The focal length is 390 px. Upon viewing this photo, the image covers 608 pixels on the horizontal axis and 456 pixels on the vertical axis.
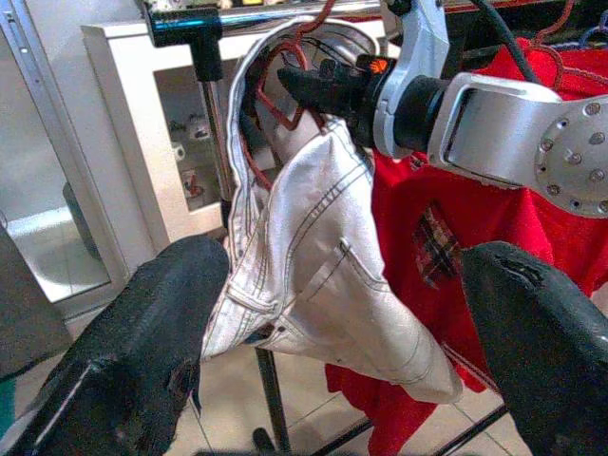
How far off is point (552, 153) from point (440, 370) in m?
0.28

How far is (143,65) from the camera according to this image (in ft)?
2.22

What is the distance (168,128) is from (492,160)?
0.71 m

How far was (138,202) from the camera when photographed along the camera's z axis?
1.05 meters

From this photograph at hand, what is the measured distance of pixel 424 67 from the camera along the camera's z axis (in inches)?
9.77

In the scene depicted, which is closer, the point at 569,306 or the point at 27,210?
the point at 569,306

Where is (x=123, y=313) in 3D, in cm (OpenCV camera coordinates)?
(-3.1, 1.4, 6.4)

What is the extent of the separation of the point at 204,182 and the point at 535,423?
33.05 inches

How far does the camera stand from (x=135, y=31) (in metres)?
0.65

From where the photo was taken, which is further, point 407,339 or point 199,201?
point 199,201

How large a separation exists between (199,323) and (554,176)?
17.8 centimetres

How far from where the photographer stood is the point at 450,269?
1.577 feet

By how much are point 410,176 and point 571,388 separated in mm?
413

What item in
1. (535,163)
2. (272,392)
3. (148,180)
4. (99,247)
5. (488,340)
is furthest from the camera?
(99,247)

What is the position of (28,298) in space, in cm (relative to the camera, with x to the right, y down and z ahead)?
(-68.4, 17.2, 94.0)

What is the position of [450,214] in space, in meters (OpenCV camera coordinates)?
(0.169, -0.017, 0.457)

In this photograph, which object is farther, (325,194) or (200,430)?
(200,430)

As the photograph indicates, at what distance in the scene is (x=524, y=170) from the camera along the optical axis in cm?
19.4

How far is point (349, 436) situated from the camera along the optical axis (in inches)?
33.05

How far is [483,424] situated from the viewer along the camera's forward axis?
2.760ft

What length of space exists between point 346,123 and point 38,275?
1.14 metres

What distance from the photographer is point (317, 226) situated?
28.7 cm

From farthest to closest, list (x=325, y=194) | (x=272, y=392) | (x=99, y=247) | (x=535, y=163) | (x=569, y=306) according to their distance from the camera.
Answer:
(x=99, y=247), (x=272, y=392), (x=325, y=194), (x=535, y=163), (x=569, y=306)
